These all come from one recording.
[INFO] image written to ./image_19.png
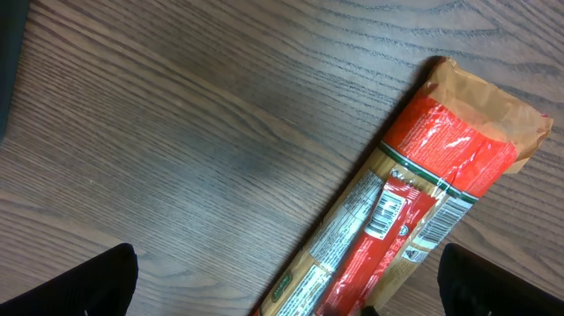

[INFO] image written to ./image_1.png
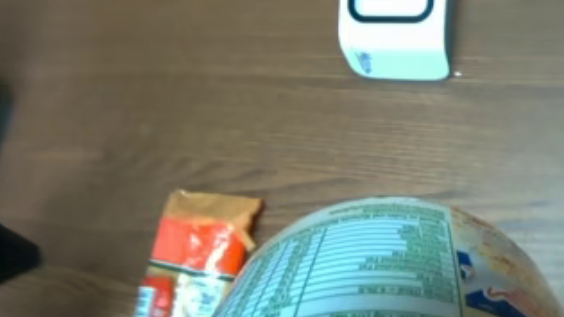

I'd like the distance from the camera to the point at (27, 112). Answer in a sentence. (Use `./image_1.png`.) In camera coordinates, the point at (27, 112) has a depth of 0.699 m.
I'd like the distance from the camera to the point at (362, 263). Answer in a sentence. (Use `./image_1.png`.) From where the picture was taken, the point at (362, 263) is about 0.084 m away.
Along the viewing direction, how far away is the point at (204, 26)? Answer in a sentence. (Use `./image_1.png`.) From where the picture was taken, the point at (204, 26) is about 0.626 m away.
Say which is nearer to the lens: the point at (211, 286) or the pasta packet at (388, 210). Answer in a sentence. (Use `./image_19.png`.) Between the point at (211, 286) and the pasta packet at (388, 210), the one closer to the camera is the pasta packet at (388, 210).
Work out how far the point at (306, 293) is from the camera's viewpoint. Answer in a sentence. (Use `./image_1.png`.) Relative to the camera, the point at (306, 293) sits at a depth of 0.081 m.
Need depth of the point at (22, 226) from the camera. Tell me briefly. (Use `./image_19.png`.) The camera depth at the point at (22, 226) is 0.245 m.
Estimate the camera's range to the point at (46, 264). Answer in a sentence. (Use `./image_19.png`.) Measured from the camera, the point at (46, 264) is 0.259 m away.
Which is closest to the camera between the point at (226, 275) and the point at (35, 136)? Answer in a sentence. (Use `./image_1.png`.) Between the point at (226, 275) and the point at (35, 136), the one that comes first in depth is the point at (226, 275).
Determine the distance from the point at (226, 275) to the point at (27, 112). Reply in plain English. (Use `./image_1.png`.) Straight-line distance, the point at (226, 275) to the point at (27, 112): 0.337 m.
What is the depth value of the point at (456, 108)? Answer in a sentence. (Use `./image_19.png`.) In camera coordinates, the point at (456, 108) has a depth of 0.178 m.
